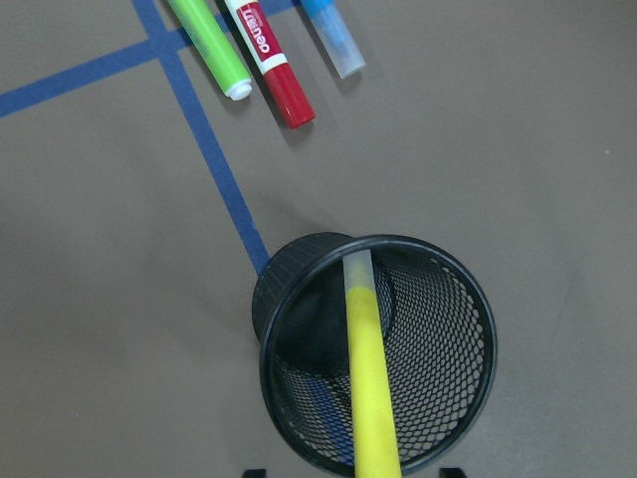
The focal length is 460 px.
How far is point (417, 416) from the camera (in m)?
0.20
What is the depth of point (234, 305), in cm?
24.9
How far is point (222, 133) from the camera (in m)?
0.24
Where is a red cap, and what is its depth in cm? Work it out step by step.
Location: (297, 112)
Edges: (275, 67), (303, 124)
Size in pixels = √((303 − 275)² + (124 − 67)²) = 64 px
Physical size ≈ 3.1 cm
Depth = focal length × physical size ÷ size in pixels = 460 × 3.1 ÷ 64 = 22.3 cm
